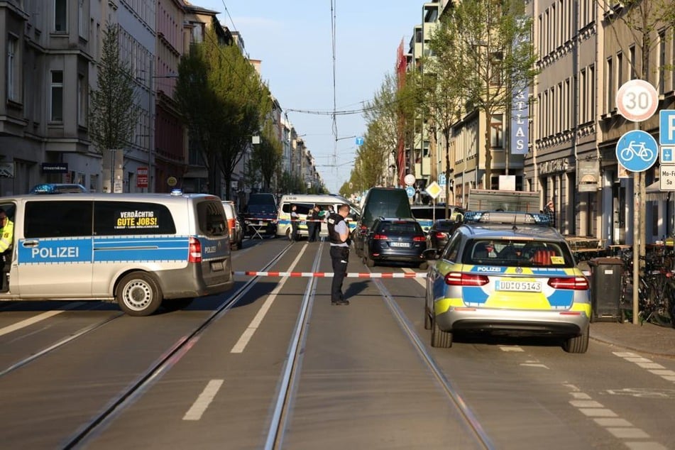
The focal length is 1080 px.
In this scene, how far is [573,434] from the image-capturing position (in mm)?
7859

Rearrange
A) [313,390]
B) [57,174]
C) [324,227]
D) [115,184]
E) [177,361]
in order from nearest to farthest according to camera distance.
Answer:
1. [313,390]
2. [177,361]
3. [115,184]
4. [57,174]
5. [324,227]

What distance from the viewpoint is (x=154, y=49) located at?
72.8m

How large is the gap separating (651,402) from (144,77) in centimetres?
6247

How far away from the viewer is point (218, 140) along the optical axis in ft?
228

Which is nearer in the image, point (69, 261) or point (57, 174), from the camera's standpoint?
point (69, 261)

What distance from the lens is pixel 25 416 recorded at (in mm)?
8273

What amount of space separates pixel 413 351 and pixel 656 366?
8.98 feet

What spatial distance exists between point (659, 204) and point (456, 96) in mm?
16883

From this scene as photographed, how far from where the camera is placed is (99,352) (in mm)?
12242

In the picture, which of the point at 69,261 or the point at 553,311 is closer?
the point at 553,311

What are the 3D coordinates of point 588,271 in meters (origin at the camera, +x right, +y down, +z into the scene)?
(4.91, 0.91, 21.09)

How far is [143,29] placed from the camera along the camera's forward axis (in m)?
67.7

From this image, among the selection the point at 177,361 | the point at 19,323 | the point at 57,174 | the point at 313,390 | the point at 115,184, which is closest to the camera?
the point at 313,390

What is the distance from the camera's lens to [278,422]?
26.6 feet

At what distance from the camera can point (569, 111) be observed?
153 feet

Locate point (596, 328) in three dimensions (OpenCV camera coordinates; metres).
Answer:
(3.69, 1.48, 15.32)

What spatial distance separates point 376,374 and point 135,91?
53.7 metres

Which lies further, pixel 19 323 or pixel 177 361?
pixel 19 323

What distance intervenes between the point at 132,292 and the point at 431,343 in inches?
210

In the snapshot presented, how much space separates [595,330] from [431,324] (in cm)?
296

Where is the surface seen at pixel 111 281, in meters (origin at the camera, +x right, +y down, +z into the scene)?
(-3.41, 0.85, 16.22)

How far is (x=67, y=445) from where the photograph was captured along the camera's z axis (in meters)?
7.26
